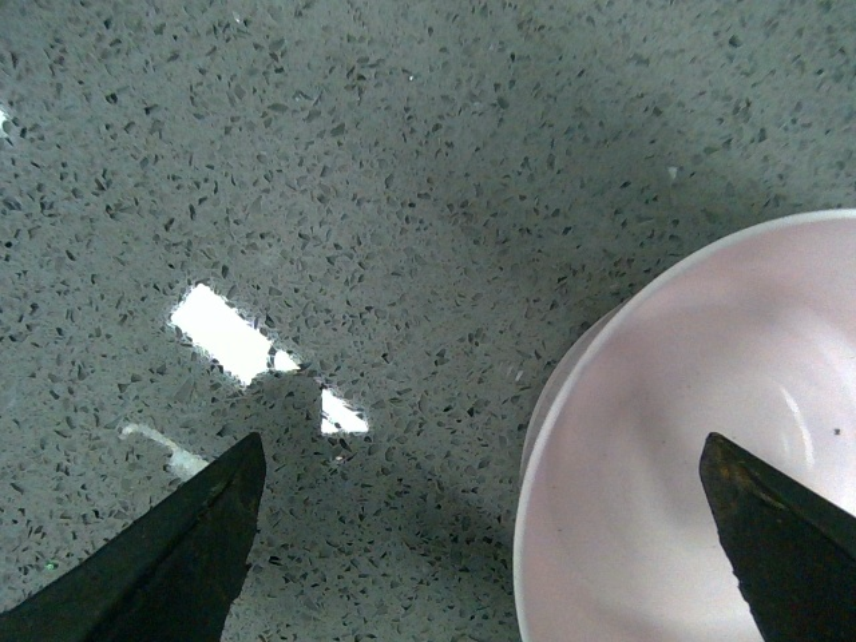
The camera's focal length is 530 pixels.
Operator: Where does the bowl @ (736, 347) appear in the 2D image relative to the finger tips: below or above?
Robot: above
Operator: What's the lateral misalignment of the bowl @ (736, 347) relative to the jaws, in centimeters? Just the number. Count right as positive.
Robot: 6.9
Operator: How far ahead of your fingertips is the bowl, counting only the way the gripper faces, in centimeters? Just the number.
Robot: 3.6
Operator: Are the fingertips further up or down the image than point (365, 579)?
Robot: up
